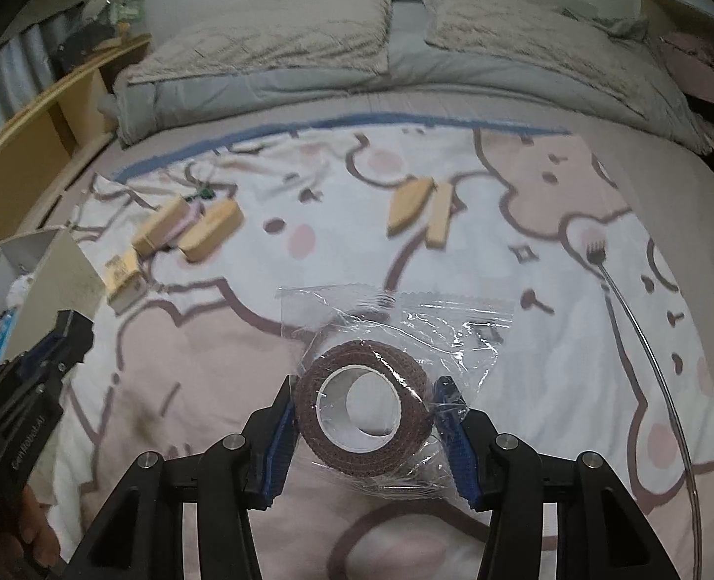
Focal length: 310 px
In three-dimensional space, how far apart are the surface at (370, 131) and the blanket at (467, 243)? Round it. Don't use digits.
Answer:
twenty-two centimetres
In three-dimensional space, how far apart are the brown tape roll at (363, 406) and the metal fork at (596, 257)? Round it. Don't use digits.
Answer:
twenty-nine centimetres
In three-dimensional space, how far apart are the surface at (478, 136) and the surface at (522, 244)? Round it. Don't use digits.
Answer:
twenty centimetres
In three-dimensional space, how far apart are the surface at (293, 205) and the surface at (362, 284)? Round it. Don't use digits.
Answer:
fourteen centimetres
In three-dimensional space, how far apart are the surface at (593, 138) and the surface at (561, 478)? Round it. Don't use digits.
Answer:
seventy-one centimetres
